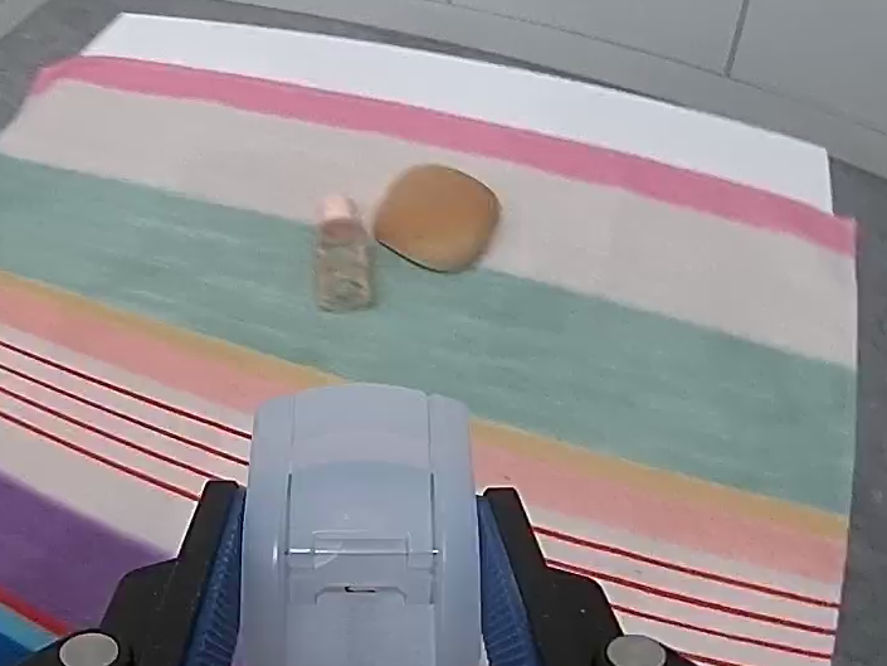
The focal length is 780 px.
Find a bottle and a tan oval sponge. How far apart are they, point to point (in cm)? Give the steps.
Bottle: pixel (344, 283), depth: about 38.4 cm
Tan oval sponge: pixel (434, 215), depth: about 39.8 cm
Gap in the image plane: about 5.9 cm
Depth gap = 39.8 - 38.4 = 1.4 cm
Straight-line distance = sqrt(gap in the image plane^2 + depth gap^2) = sqrt(5.9^2 + 1.4^2) = 6.1 cm
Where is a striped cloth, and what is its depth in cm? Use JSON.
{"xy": [22, 414], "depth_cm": 36.3}
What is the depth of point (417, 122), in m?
0.470
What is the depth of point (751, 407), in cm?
33.4
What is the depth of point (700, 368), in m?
0.350
